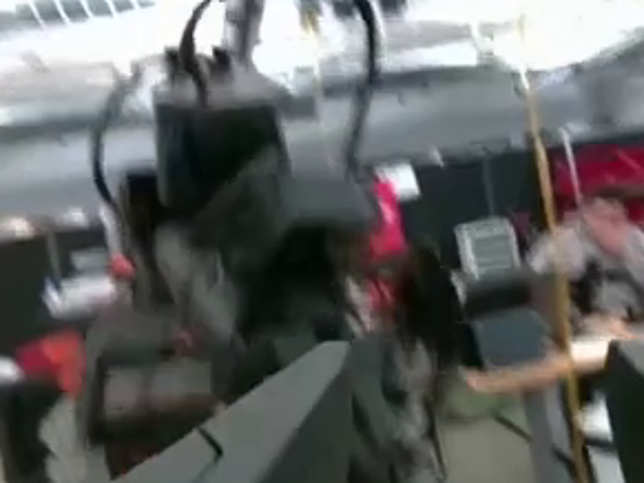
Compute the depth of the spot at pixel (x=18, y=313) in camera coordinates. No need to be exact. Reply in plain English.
The depth of the spot at pixel (x=18, y=313) is 407 centimetres.
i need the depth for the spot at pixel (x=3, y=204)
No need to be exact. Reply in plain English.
In camera coordinates, the spot at pixel (x=3, y=204) has a depth of 522 centimetres.
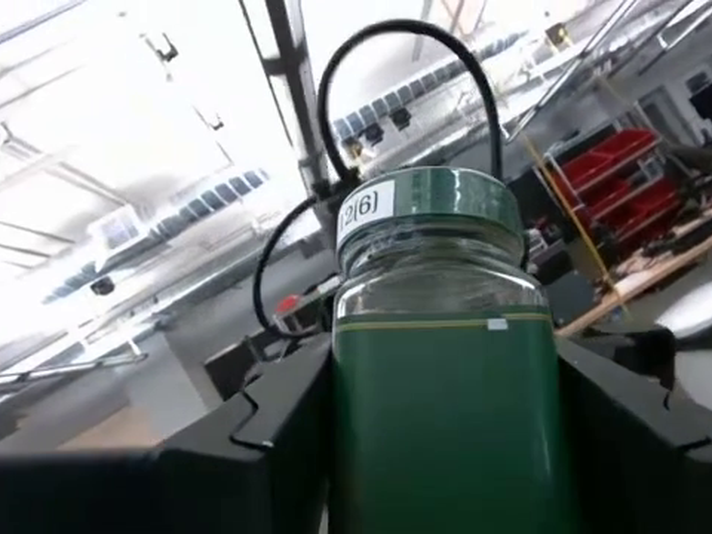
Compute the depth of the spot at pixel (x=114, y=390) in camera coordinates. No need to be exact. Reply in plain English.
The depth of the spot at pixel (x=114, y=390) is 514 centimetres.
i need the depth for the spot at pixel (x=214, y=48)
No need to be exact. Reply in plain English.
In camera coordinates, the spot at pixel (x=214, y=48) has a depth of 279 centimetres.
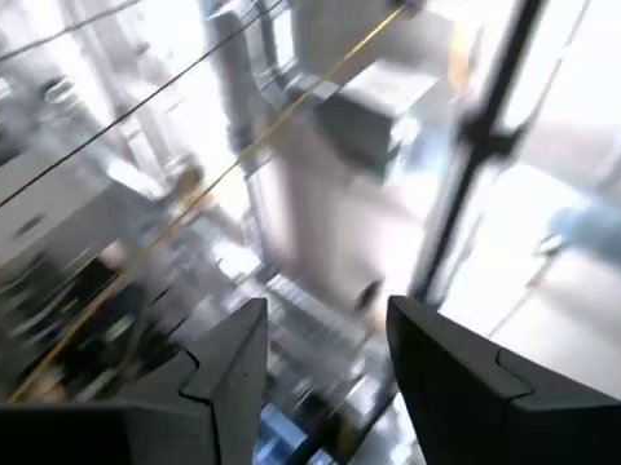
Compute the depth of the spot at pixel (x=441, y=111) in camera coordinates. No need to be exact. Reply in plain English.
The depth of the spot at pixel (x=441, y=111) is 234 centimetres.
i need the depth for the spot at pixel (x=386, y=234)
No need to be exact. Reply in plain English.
In camera coordinates, the spot at pixel (x=386, y=234) has a depth of 321 centimetres.
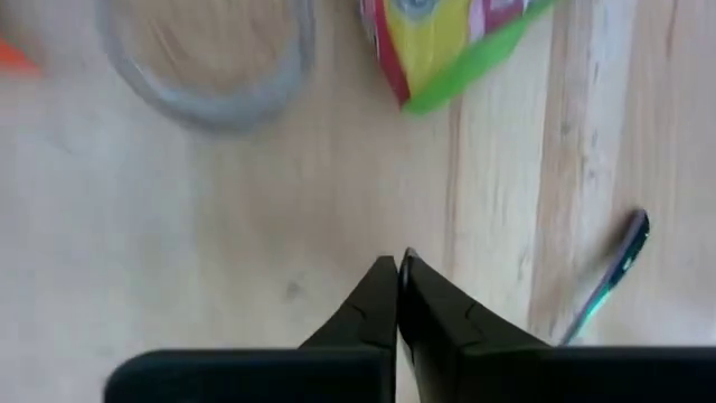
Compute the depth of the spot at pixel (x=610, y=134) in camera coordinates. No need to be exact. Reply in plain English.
The depth of the spot at pixel (x=610, y=134) is 17 centimetres.
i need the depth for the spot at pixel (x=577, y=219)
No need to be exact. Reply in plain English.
In camera coordinates, the spot at pixel (x=577, y=219) has a depth of 17 centimetres.
